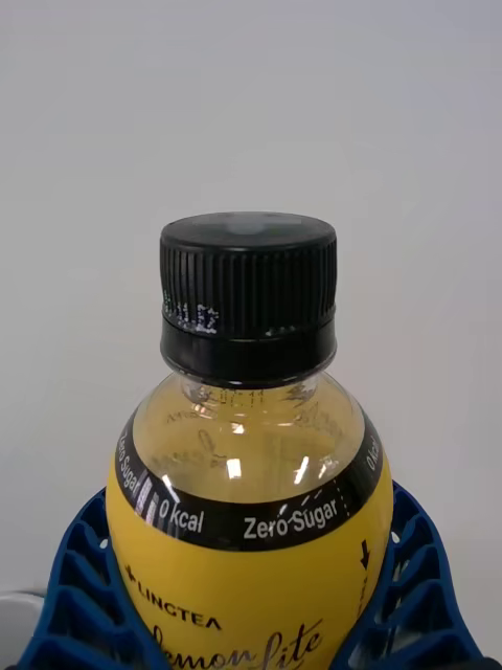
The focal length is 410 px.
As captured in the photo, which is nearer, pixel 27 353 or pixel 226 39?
pixel 226 39

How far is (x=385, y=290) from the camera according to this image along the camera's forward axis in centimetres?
22.0

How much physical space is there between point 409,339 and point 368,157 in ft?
0.32

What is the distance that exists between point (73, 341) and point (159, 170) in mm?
106

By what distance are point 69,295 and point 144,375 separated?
61 mm

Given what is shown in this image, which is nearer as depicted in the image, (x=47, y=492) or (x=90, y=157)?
(x=90, y=157)

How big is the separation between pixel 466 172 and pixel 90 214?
0.20 metres

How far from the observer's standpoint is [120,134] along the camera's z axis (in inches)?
8.07

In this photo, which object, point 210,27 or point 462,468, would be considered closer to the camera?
point 210,27

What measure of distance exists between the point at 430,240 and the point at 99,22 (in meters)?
0.20

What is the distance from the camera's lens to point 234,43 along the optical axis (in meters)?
0.20

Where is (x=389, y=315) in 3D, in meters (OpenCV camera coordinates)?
(0.078, -0.012, 0.223)

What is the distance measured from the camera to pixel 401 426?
24.5 cm

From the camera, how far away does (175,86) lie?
20.0cm

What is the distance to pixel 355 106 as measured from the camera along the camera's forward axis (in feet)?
0.66

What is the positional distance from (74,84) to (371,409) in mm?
235

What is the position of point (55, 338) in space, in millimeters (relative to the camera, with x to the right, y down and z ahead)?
(-109, 0, 233)

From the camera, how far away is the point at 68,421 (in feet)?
0.81

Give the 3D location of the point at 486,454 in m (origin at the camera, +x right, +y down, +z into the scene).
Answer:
(0.151, 0.073, 0.255)

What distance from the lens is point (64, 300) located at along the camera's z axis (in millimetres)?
228

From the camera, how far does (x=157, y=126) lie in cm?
20.4
